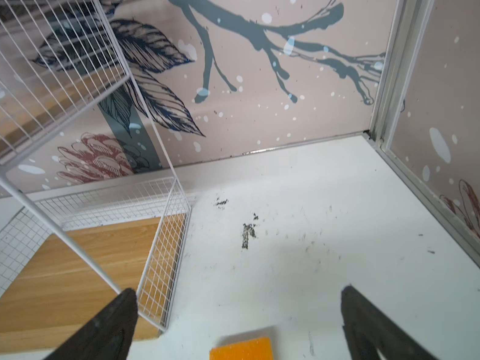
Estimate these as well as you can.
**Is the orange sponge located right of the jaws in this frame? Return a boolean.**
True

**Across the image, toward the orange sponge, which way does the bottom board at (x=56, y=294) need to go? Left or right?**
Right

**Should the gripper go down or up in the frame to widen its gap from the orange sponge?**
Up

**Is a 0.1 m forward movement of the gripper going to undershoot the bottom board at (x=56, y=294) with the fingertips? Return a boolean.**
True

